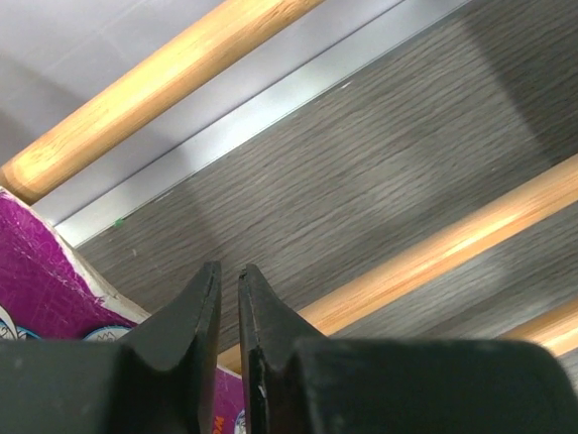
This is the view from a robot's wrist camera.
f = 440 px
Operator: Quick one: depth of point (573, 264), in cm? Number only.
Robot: 21.2
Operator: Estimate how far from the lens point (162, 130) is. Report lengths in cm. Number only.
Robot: 24.1
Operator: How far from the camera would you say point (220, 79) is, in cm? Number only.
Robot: 23.7
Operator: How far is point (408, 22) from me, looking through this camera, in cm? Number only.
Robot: 23.9
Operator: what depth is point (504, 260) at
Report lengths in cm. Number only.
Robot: 21.7
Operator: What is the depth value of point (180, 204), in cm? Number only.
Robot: 24.7
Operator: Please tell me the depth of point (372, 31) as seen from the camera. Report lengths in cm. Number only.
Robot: 24.1
